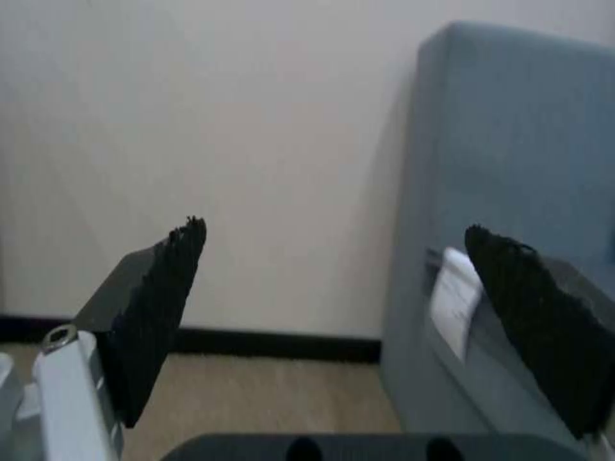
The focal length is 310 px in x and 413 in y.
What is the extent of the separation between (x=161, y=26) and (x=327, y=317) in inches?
23.13

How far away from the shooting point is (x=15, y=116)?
60.6 cm

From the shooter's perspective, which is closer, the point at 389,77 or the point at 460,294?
the point at 460,294

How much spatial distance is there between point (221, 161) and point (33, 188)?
1.222ft

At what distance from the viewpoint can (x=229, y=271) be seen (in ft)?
2.322

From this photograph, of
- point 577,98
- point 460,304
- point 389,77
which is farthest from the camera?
point 389,77

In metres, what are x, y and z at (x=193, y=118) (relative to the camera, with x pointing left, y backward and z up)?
(0.236, -0.650, 0.177)

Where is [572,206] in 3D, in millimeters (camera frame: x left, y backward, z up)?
(-480, -563, 34)

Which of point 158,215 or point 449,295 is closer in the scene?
point 449,295

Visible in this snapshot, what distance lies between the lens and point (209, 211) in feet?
2.239

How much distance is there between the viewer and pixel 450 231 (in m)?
0.554

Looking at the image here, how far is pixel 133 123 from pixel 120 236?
18.1cm

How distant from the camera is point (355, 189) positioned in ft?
2.350

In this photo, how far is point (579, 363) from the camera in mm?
76

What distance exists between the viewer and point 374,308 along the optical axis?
769mm

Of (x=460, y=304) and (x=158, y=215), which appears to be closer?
(x=460, y=304)

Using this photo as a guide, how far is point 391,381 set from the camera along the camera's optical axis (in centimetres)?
67.4

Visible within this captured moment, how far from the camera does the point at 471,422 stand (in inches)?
15.17

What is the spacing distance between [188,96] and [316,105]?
0.880ft

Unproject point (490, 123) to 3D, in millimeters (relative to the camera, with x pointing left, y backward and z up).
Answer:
(-319, -543, 141)

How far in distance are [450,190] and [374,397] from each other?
14.34 inches

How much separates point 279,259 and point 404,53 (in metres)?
0.440

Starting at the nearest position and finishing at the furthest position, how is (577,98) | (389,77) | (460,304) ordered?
(460,304) → (577,98) → (389,77)
